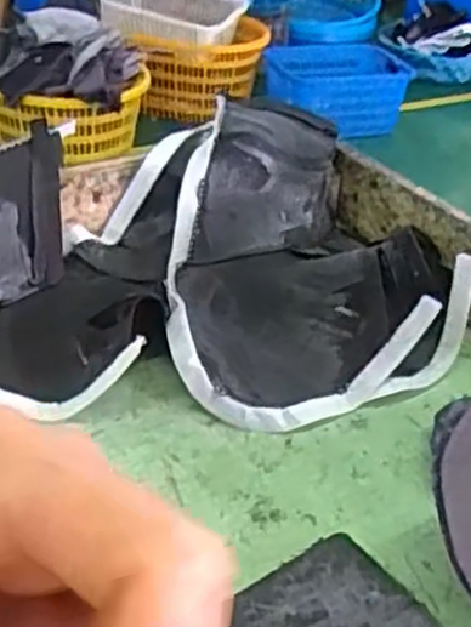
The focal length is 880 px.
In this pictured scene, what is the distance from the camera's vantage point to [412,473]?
57.0cm

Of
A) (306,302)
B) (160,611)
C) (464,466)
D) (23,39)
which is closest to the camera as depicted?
(160,611)

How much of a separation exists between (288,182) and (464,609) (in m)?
0.407

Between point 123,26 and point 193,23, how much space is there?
0.807 ft

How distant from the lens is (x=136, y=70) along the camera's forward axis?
92.55 inches

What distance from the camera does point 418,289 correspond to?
0.642m

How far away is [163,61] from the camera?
264.3 cm

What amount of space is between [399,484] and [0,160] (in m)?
0.410

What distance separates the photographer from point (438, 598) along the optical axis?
1.621 feet

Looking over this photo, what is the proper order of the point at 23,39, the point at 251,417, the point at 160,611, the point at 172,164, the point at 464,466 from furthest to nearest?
the point at 23,39, the point at 172,164, the point at 251,417, the point at 464,466, the point at 160,611

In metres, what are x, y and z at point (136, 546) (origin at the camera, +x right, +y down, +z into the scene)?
(-0.014, 0.034, 0.132)

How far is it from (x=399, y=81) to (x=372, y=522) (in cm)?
235.3

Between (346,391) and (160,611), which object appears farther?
(346,391)

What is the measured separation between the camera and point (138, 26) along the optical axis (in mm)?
2657

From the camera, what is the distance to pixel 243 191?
0.755 metres

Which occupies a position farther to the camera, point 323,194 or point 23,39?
point 23,39

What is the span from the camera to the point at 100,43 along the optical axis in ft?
7.532

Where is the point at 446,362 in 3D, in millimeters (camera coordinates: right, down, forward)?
(159, 36, 661)

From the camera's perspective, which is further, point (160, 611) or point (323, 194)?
point (323, 194)

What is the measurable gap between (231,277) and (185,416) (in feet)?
0.453

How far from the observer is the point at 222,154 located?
76.1 centimetres

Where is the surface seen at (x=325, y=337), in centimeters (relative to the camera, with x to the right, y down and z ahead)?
(6.6, 1.7, 63.8)

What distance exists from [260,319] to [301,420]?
0.305ft
